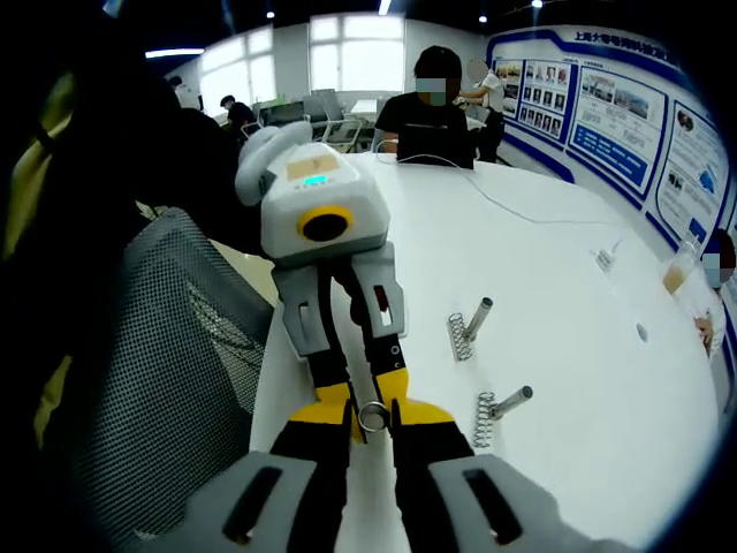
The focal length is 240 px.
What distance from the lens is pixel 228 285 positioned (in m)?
0.220

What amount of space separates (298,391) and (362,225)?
16.3 centimetres

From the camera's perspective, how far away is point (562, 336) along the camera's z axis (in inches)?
9.20

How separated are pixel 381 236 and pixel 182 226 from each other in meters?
0.183

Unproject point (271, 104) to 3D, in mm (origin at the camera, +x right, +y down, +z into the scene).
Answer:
(-1781, -3161, 3106)

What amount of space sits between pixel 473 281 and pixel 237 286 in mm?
285

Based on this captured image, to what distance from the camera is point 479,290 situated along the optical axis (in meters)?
0.289

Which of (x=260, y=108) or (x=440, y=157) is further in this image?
(x=260, y=108)

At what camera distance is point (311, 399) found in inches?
7.78

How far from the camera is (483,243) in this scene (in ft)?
1.179

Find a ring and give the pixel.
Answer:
(370,416)

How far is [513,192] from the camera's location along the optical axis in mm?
518

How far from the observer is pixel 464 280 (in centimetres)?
30.2

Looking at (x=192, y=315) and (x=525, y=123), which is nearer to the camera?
(x=192, y=315)

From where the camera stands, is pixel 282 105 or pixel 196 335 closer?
pixel 196 335

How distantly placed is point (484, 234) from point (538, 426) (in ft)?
1.019

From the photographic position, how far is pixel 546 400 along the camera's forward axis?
0.183 metres

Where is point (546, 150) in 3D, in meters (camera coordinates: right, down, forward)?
(2.167, -1.675, 2.099)
